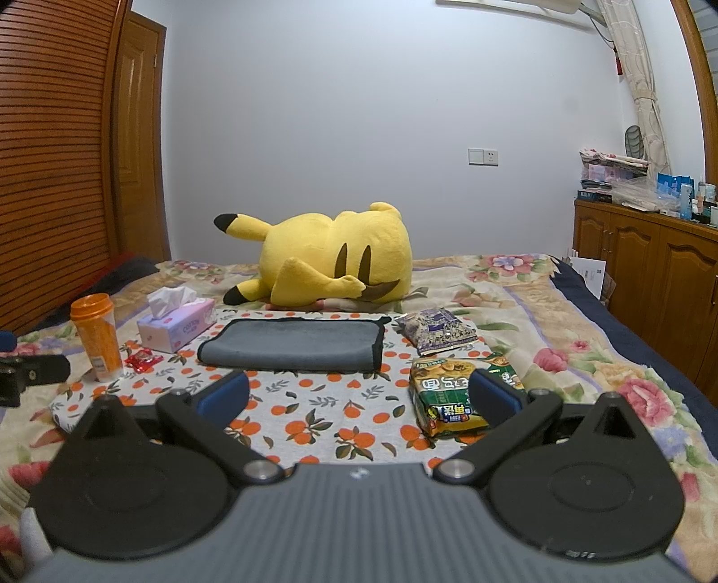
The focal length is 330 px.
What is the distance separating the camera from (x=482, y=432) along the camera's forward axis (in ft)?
1.114

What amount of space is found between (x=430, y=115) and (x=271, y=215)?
1052 millimetres

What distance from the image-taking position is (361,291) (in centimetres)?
73.9

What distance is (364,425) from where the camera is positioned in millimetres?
367

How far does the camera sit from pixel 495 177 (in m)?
1.632

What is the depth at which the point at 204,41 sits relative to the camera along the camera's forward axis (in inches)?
58.89

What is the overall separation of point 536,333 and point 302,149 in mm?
1559

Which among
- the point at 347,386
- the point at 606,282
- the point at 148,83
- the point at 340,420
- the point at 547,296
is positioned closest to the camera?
the point at 340,420

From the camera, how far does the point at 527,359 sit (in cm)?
49.9

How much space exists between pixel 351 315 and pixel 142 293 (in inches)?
24.56

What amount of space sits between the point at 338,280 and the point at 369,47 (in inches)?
60.59

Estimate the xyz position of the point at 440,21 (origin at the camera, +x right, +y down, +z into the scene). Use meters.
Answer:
(0.454, -1.552, 1.374)

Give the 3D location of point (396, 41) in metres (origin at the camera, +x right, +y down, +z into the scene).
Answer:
(0.199, -1.405, 1.448)

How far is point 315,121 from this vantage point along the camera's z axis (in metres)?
1.640

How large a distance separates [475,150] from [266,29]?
1.445 metres

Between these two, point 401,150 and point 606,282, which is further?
point 401,150

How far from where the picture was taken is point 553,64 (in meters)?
1.356

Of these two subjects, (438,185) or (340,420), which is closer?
(340,420)

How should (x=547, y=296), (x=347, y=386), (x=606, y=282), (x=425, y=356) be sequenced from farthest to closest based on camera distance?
(x=606, y=282) > (x=547, y=296) > (x=425, y=356) > (x=347, y=386)

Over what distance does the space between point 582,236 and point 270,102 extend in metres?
1.924

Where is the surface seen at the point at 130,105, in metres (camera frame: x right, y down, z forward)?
(-1.348, -1.110, 1.356)

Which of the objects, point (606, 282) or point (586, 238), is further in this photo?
point (586, 238)

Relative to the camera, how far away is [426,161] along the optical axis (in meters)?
1.655
